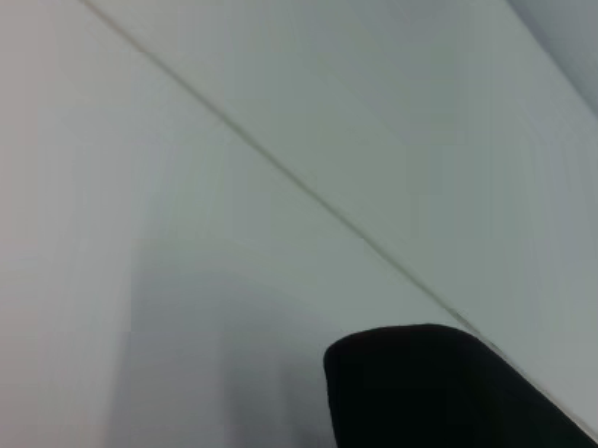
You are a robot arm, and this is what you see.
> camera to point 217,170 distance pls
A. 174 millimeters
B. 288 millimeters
B.
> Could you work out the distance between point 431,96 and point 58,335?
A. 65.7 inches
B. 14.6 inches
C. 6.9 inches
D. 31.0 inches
B.
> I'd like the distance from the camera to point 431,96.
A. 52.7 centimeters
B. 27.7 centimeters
A.
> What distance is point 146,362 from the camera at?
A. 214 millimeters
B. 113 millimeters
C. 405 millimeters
A.
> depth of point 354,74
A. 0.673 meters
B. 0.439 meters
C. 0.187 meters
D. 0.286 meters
B.
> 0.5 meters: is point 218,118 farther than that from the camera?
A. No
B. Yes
A.
